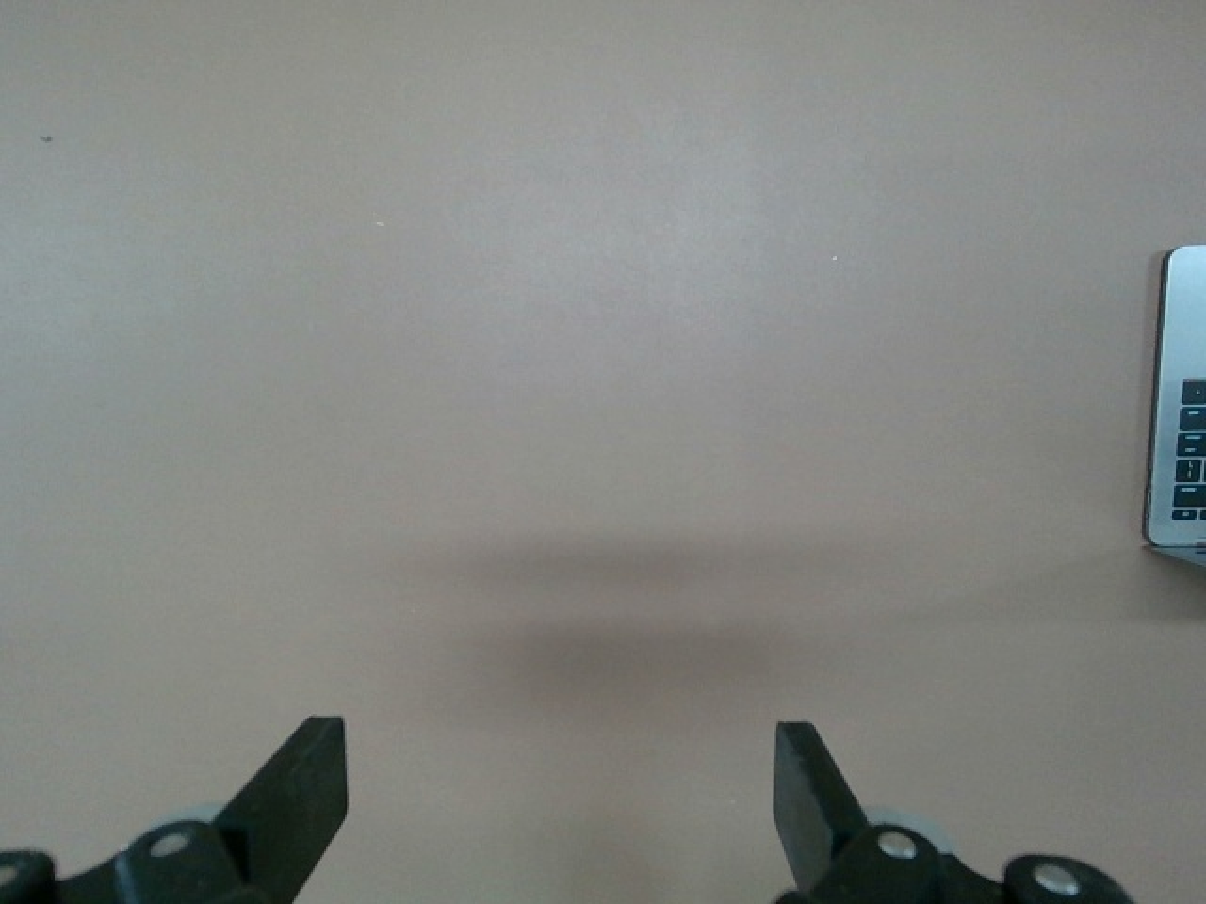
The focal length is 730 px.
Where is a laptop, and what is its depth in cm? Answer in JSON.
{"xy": [1174, 522], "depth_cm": 51.9}
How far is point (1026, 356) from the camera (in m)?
0.516
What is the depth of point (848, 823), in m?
0.114
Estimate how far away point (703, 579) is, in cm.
55.0
